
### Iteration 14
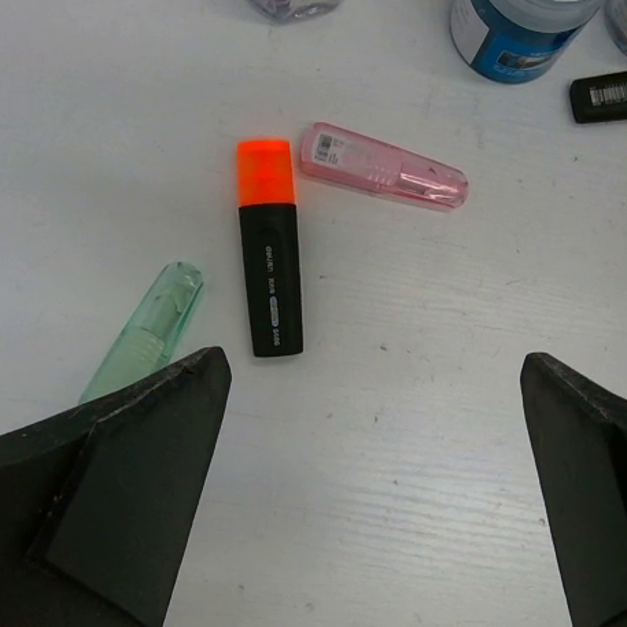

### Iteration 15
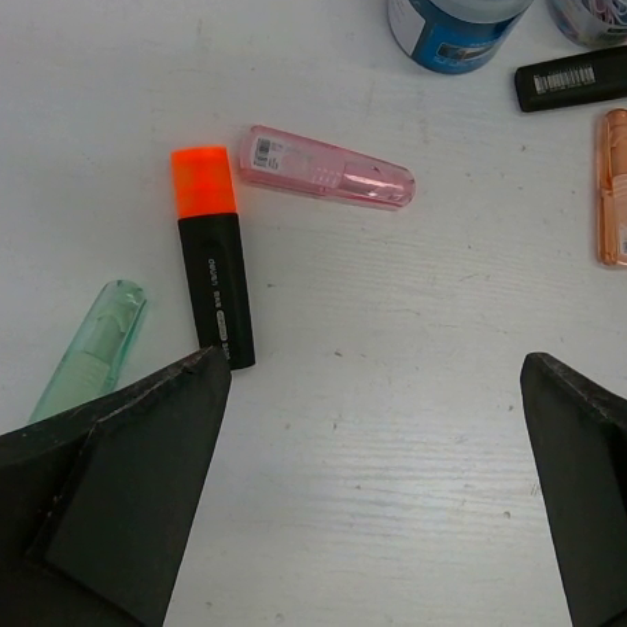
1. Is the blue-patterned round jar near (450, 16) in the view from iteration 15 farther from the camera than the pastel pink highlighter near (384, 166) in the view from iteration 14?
No

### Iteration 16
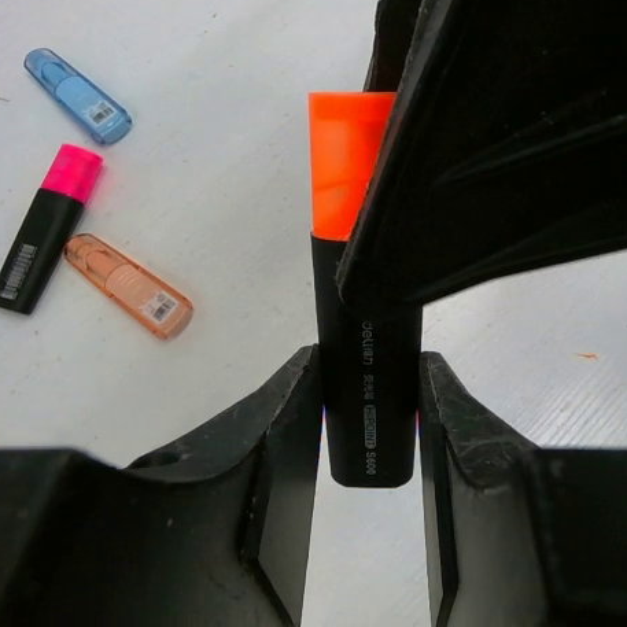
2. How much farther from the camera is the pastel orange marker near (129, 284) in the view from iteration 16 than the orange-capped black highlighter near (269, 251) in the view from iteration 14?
4.9 cm
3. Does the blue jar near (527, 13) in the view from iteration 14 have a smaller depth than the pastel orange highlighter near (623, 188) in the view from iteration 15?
Yes
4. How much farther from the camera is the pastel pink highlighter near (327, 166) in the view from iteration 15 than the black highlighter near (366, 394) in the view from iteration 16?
12.0 cm
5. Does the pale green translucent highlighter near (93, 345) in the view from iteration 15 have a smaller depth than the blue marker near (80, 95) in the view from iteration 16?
Yes
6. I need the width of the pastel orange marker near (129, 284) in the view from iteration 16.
~2.4 cm
